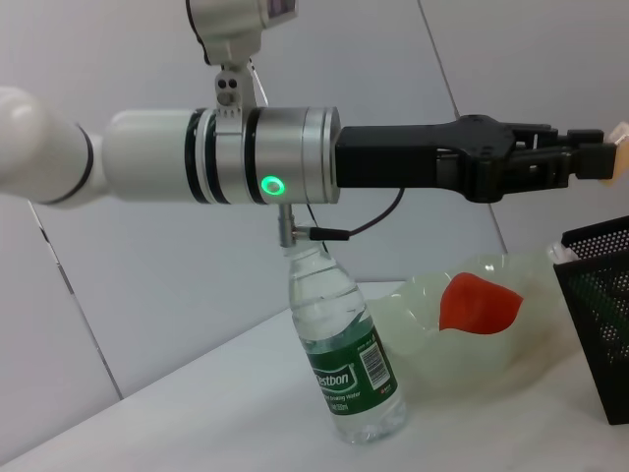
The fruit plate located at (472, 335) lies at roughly 46.1 centimetres from the camera.
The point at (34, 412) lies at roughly 81.3 centimetres from the camera.
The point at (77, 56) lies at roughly 85.7 centimetres from the camera.
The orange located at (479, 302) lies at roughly 51.4 centimetres from the camera.
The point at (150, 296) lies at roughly 89.6 centimetres from the camera.
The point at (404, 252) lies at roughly 85.8 centimetres from the camera.
